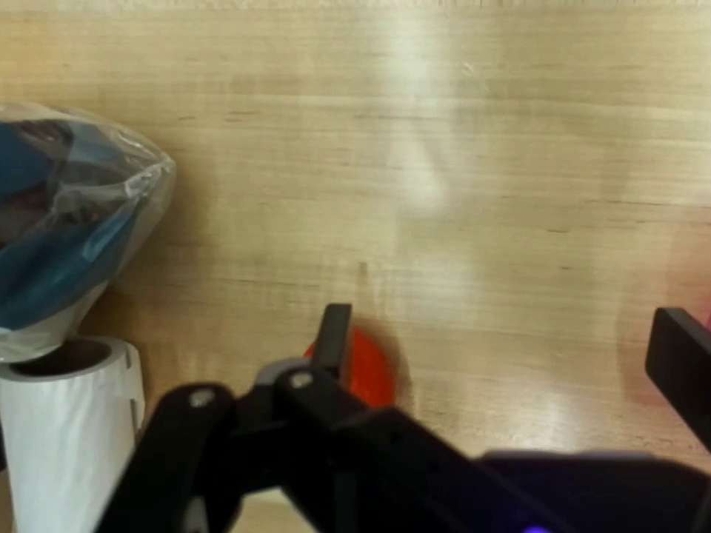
Input: Next, the distance between the bagged loaf located at 17,229 and the red toy located at 370,371. Answer in m.
Output: The distance is about 0.141 meters.
Input: Depth-wise, which is further back, the surface at 95,109 or the bagged loaf located at 17,229?
Output: The more distant is the surface at 95,109.
Input: For this image, determine the depth of the white roll located at 69,437. Answer in m.
Output: The white roll located at 69,437 sits about 0.262 meters away.
Input: Looking at this photo, is the surface at 184,377 farther from the camera than the surface at 578,238? Reply YES or NO.
Output: YES
Input: depth of the red toy located at 370,371
Answer in m.
Output: Roughly 0.236 meters.
Input: How far from the camera would you say the surface at 693,363 is, in m?
Output: Approximately 0.129 meters.
Input: Give me the depth of the surface at 454,327. Answer in m.
Output: It's about 0.242 meters away.
Input: i need the depth for the surface at 707,48
Answer in m.
Output: 0.190 meters.
